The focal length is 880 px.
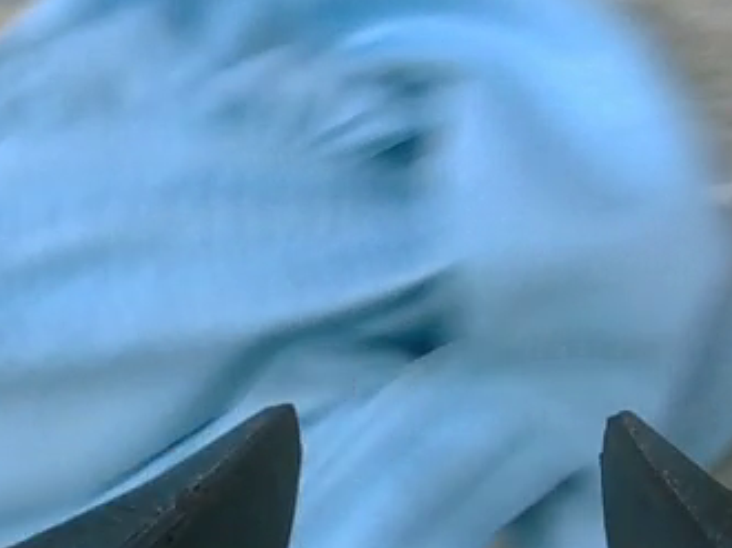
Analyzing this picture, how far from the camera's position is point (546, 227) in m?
0.223

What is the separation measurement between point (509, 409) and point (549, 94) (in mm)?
88

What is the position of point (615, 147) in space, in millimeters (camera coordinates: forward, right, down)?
(228, 67, -34)

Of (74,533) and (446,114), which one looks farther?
(446,114)

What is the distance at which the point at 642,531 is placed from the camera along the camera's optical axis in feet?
0.347

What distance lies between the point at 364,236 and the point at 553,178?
0.052m

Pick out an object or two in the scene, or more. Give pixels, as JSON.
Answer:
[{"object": "blurred blue cloth", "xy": [305, 240]}]

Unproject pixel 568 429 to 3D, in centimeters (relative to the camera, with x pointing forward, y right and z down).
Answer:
(22.4, 5.4, 4.1)

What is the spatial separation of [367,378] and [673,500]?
140 mm

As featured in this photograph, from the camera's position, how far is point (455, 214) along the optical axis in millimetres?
230

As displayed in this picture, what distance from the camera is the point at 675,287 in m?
0.219

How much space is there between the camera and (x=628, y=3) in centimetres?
27.0

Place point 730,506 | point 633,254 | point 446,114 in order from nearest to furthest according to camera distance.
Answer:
point 730,506 → point 633,254 → point 446,114

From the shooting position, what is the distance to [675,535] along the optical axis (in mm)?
88

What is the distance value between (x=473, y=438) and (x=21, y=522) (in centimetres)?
12.7

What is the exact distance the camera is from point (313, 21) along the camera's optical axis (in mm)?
264

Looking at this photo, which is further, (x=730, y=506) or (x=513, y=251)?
(x=513, y=251)

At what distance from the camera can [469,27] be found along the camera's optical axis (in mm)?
255
